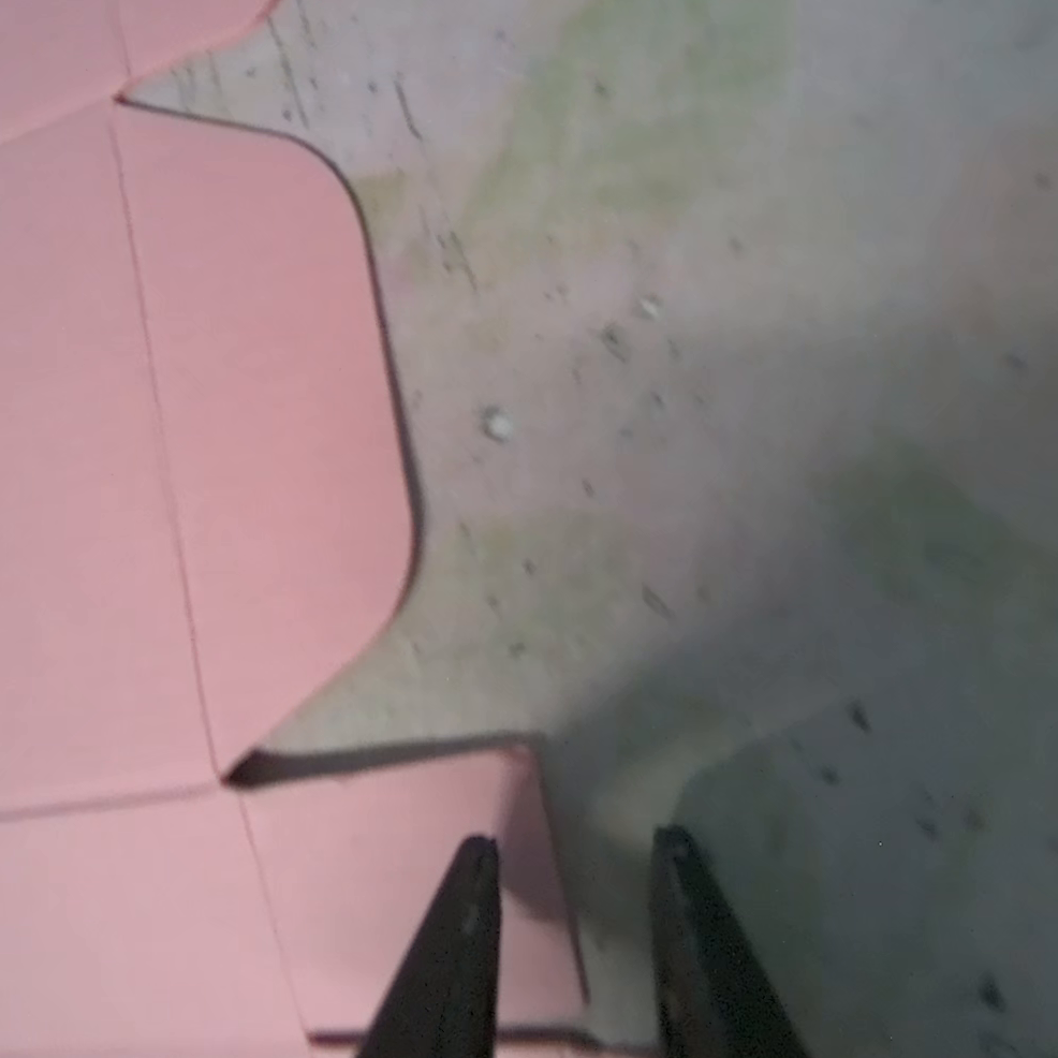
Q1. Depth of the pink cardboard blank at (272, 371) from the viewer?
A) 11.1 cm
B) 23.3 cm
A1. A

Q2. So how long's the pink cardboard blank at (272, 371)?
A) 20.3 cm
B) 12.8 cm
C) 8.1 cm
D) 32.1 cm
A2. C

